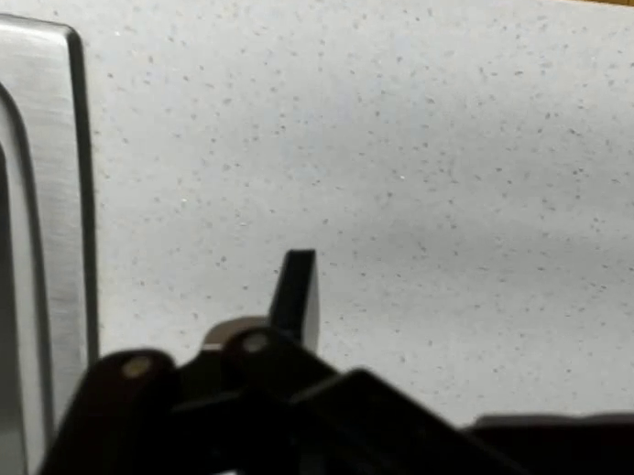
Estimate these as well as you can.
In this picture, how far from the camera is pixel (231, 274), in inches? Around 15.7 inches.
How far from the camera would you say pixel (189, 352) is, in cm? That's 42.2 centimeters.
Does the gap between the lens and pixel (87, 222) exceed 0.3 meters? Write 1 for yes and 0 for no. 1
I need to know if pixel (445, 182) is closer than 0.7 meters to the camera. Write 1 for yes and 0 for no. 1
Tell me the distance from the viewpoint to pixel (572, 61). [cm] That's 33.9 centimeters.
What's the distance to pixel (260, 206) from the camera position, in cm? Roughly 38.2 centimeters from the viewpoint.
